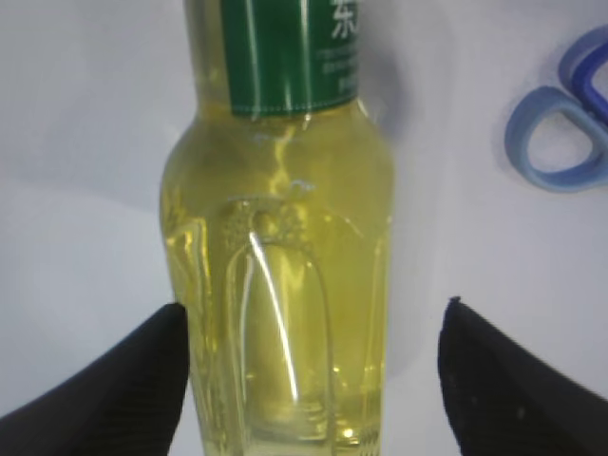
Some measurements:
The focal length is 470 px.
**hmm, the blue scissors... left of my hand or right?**
right

**Along the approach direction, how far is the blue scissors past the fingertips? Report lengths in millimetres. A rough figure will do. Digits only.**
41

**How far vertically does the blue scissors sit from the gripper's forward line, in the gripper's own frame? Report lengths in millimetres. A rough figure will do. Digits only. Count up as positive.**
66

